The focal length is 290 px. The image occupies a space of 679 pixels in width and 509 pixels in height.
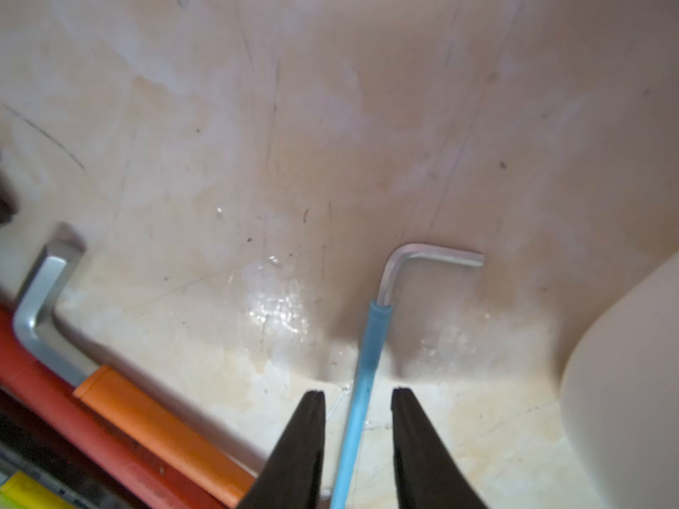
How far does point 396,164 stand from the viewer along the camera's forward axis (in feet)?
0.26

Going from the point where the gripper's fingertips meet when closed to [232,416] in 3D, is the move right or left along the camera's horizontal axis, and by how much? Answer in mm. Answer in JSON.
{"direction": "left", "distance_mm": 51}

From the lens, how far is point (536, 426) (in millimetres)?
105

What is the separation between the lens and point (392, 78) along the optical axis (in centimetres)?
7.3

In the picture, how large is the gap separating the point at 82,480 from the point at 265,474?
0.10 m

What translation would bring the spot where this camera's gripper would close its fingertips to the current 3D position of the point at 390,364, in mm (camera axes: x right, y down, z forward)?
(9, -14, 7)

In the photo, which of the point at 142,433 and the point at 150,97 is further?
the point at 142,433

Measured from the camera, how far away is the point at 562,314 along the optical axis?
3.54 inches

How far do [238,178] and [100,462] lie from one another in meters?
0.12

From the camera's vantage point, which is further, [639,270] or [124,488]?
[124,488]

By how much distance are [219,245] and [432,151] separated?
6.9cm

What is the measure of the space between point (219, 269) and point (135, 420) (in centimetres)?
6.5

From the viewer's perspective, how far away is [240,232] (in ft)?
0.29

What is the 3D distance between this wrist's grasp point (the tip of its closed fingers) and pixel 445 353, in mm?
34

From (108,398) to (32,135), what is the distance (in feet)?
0.27

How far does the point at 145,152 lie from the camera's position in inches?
3.33

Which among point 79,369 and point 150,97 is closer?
point 150,97

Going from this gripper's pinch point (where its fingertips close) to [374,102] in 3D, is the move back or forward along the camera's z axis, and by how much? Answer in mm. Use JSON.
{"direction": "back", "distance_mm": 19}

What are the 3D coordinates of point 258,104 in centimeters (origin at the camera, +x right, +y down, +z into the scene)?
(-2.2, -3.8, 7.8)

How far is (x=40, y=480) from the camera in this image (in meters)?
0.11

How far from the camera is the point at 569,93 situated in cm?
7.1

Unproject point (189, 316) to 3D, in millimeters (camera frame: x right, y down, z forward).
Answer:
(-52, 20, 101)

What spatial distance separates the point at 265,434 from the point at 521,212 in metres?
0.12

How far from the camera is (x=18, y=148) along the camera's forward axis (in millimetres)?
87

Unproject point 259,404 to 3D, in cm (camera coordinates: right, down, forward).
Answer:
(-3.0, 5.4, 11.2)
